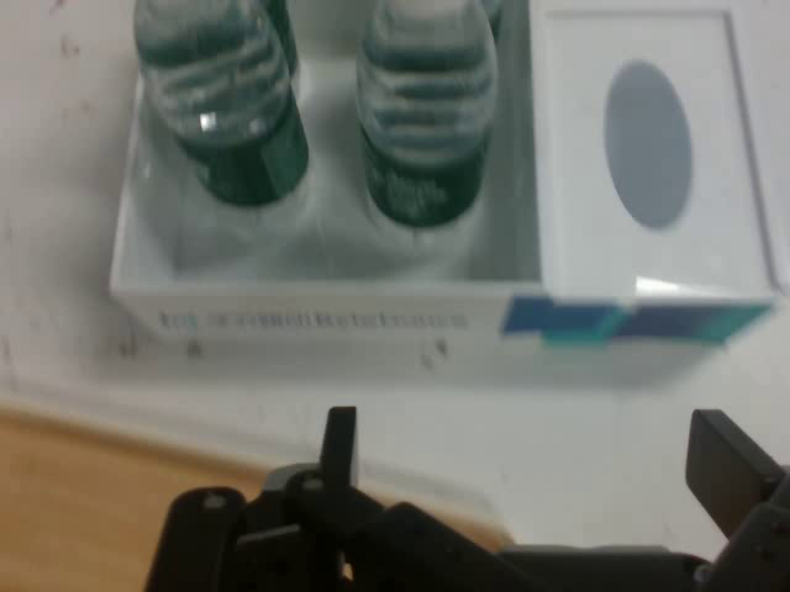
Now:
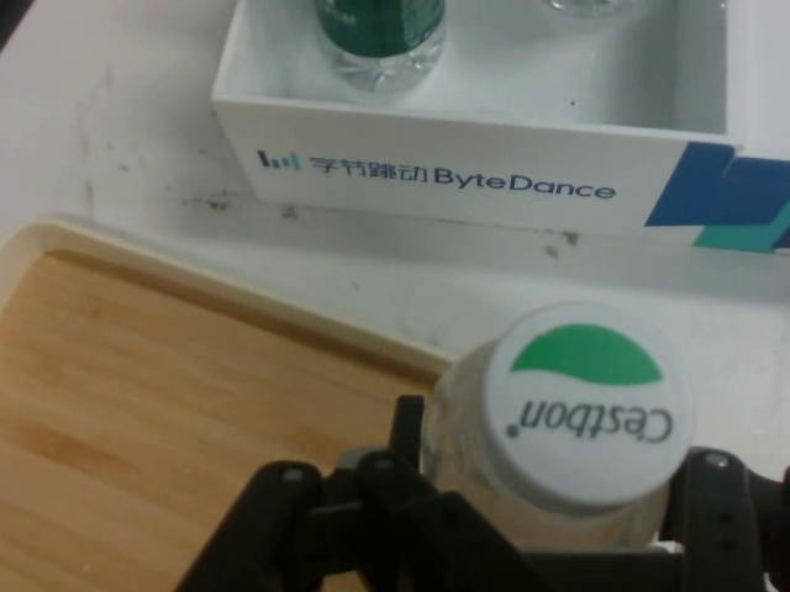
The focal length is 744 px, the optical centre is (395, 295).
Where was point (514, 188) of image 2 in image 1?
[385, 326]
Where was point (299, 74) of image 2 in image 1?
[187, 216]
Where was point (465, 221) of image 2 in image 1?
[350, 341]
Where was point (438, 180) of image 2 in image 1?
[320, 324]
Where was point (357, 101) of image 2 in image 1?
[243, 237]
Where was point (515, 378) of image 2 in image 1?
out of view
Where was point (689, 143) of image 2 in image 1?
[514, 298]
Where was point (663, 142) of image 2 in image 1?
[493, 299]
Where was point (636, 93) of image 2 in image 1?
[483, 208]
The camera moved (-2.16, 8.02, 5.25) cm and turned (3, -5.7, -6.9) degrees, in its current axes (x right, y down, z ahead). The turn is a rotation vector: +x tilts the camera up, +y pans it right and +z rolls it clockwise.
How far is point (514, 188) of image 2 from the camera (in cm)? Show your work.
Match in image 1: (385, 326)
Lens distortion: small
Without the rotation = (385, 326) rotated by (-3, 5.7, 6.9) degrees = (453, 368)
Shift in y = 368 − 188 = 180 px
Pixels from centre = 368 − 295 = 73 px
Depth = (focal length × move down − pixels from centre × move ahead) / shift = (744 × 8.02 − 73 × 5.25) / 180 = (5966.88 − 383.25) / 180 = 5583.63 / 180 = 31.0 cm
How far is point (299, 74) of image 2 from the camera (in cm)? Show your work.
Match in image 1: (187, 216)
Lens distortion: small
Without the rotation = (187, 216) rotated by (-3, 5.7, 6.9) degrees = (274, 237)
Shift in y = 237 − 74 = 163 px
Pixels from centre = 237 − 295 = -58 px
Depth = (focal length × move down − pixels from centre × move ahead) / shift = (744 × 8.02 − (-58) × 5.25) / 163 = (5966.88 − (-304.5)) / 163 = 6271.38 / 163 = 38.5 cm
